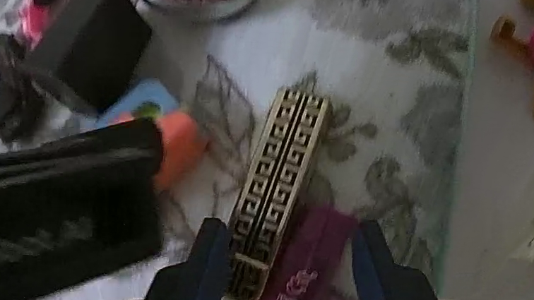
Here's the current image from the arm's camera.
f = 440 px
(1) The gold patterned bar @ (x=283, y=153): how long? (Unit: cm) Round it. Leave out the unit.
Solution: 8
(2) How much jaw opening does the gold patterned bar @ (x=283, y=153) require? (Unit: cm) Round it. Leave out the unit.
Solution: 2
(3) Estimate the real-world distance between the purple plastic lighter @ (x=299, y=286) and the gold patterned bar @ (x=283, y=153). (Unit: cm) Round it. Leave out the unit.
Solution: 5
